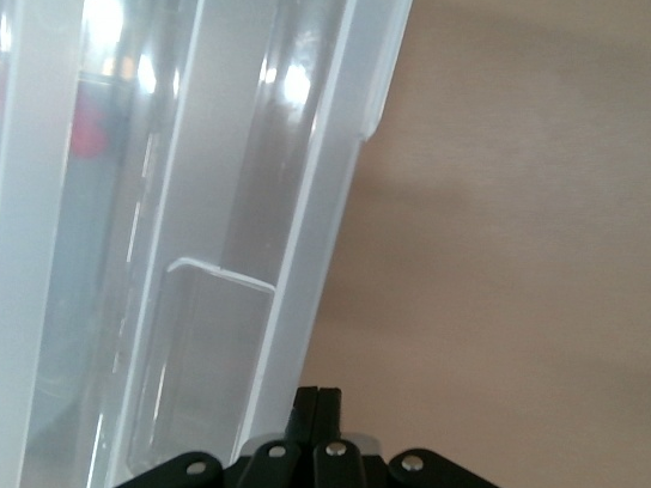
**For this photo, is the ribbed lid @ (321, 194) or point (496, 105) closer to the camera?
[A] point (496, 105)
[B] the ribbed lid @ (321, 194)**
[B] the ribbed lid @ (321, 194)

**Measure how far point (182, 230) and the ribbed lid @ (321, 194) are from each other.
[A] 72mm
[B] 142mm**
[A] 72mm

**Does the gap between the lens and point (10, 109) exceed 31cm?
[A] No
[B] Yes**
[A] No

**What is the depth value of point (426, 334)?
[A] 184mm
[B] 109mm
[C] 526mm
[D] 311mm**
[D] 311mm

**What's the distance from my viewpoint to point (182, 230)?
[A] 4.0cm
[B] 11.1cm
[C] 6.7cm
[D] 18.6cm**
[D] 18.6cm

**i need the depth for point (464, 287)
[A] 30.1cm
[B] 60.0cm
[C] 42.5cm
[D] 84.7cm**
[A] 30.1cm

